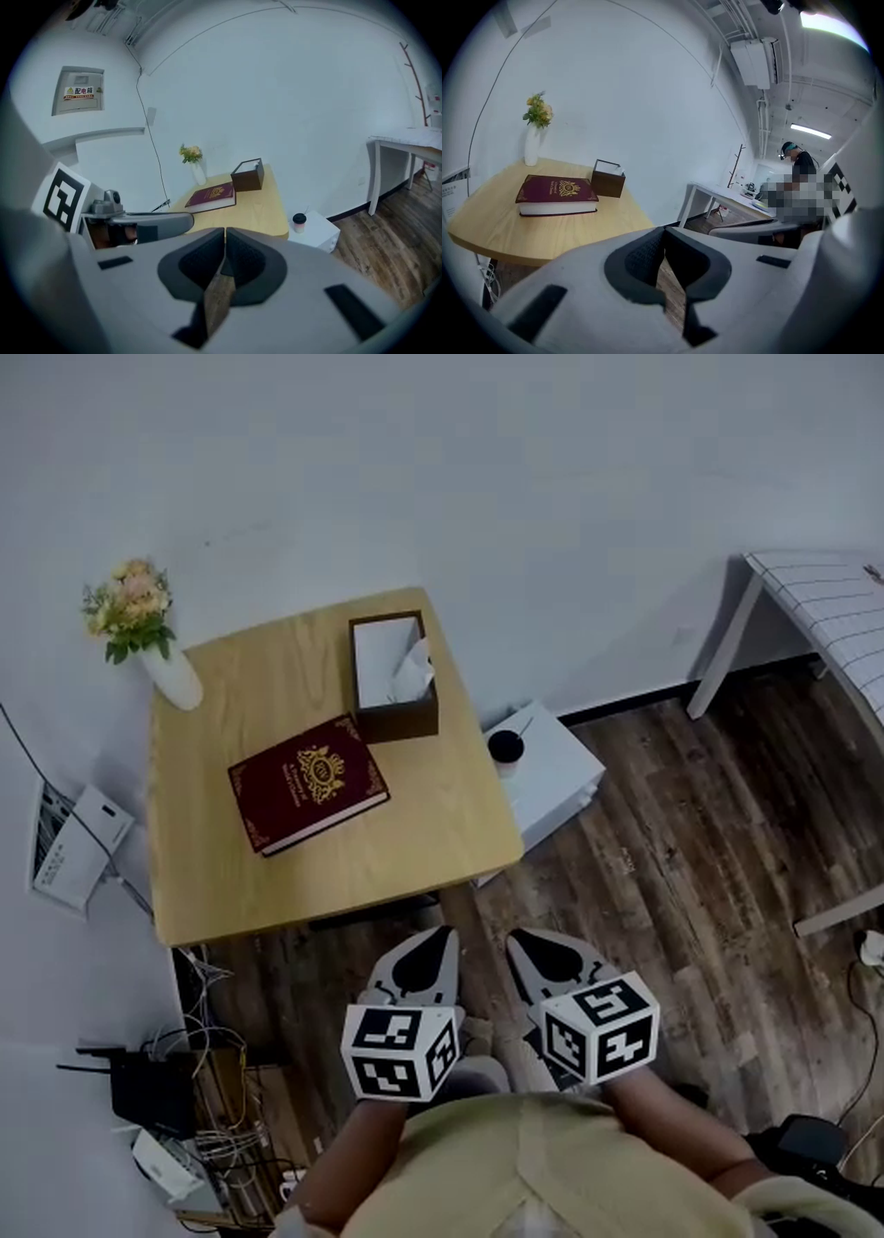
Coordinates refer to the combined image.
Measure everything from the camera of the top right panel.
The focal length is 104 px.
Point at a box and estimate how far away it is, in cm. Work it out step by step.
Pixel: (608, 179)
Edges: (592, 175), (624, 182)
Size in the image = √((624 − 592)² + (182 − 175)²) = 33 px
Physical size ≈ 12.2 cm
Depth = focal length × physical size ÷ size in the image = 104 × 12.2 ÷ 33 = 38.4 cm
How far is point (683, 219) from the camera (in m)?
1.338
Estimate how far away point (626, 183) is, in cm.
80.1
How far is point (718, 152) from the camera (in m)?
1.552
